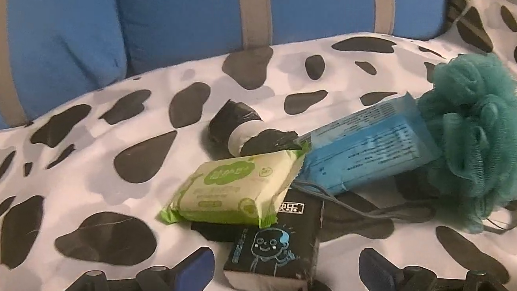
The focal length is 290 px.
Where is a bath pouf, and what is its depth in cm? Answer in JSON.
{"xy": [482, 136], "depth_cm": 15.0}
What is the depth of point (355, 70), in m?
0.352
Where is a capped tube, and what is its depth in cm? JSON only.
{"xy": [368, 149], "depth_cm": 21.1}
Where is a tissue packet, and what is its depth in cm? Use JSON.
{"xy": [276, 258], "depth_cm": 16.0}
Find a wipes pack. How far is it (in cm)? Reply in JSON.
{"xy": [232, 195], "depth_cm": 17.3}
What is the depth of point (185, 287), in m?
0.106
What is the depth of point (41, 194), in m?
0.193
